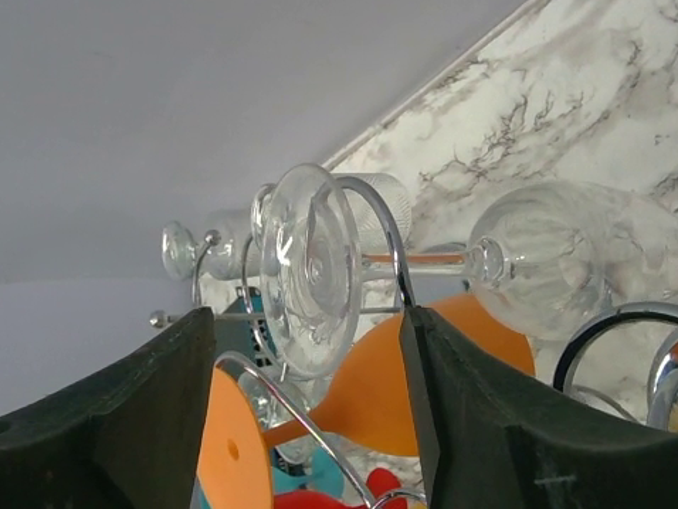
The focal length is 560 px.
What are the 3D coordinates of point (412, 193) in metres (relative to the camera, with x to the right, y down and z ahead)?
(0.083, -0.069, 0.632)

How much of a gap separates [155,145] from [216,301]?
1.514 ft

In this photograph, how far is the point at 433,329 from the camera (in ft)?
0.392

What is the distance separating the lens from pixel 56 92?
52.4 centimetres

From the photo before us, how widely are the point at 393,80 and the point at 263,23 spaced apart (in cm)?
17.9

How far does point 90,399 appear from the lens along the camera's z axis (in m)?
0.085

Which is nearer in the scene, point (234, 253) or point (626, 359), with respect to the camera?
point (626, 359)

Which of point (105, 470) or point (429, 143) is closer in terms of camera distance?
point (105, 470)

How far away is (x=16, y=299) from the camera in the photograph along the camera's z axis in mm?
978

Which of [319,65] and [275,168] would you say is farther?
[275,168]

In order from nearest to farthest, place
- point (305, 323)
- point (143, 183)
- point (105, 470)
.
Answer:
point (105, 470) → point (305, 323) → point (143, 183)

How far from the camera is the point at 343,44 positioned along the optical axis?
1.762 ft

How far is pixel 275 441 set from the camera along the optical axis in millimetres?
215

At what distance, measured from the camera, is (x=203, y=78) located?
55.0cm

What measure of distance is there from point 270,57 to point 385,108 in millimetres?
173

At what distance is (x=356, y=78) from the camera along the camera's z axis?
0.597m

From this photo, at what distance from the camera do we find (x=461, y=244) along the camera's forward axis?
565 millimetres

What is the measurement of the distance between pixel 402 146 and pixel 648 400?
36.3 cm

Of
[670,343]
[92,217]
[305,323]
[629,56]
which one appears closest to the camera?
[305,323]

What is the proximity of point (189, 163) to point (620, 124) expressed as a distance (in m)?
0.497

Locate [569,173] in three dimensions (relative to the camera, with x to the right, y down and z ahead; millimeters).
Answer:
(197, -69, 475)

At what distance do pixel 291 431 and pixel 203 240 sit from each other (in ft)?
0.943

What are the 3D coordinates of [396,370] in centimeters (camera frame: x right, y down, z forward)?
(2.8, 5.7, 27.7)
